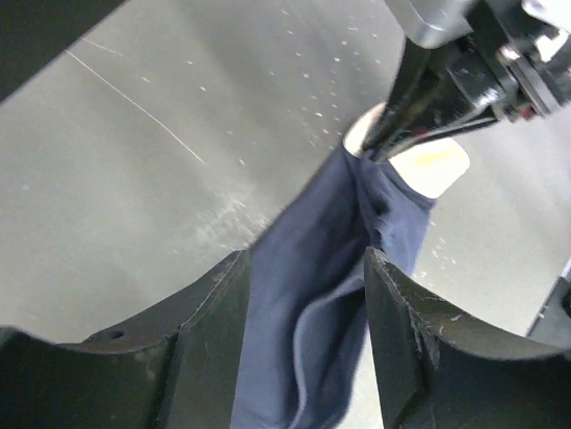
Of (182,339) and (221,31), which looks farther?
(221,31)

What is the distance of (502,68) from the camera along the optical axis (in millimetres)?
147

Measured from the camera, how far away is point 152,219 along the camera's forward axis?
21.5 cm

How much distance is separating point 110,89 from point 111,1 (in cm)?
4.4

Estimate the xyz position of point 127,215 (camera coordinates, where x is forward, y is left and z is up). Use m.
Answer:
(0.210, 0.080, 0.000)

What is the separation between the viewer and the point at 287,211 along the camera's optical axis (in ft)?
0.817

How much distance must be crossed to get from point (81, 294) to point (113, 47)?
12.9cm

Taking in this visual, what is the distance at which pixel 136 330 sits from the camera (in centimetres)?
7.9

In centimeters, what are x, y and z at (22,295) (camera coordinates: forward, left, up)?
(18.6, 11.8, -3.6)

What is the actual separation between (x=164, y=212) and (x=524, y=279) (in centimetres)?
29.8

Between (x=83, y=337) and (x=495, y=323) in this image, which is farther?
(x=495, y=323)

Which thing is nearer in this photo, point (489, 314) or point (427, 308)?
point (427, 308)

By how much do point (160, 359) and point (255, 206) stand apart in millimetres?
179

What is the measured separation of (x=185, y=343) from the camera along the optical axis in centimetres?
7.6

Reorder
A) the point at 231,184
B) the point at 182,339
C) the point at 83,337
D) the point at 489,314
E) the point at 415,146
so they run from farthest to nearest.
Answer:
the point at 489,314 → the point at 415,146 → the point at 231,184 → the point at 83,337 → the point at 182,339

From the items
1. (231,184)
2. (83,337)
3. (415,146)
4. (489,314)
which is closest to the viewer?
(83,337)

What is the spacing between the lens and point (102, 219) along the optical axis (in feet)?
0.672

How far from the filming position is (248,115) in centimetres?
24.7

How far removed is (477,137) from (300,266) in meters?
0.204

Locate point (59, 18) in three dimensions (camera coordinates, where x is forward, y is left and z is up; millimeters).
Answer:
(179, 99, 86)

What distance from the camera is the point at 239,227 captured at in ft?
0.771

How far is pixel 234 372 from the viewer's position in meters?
0.121
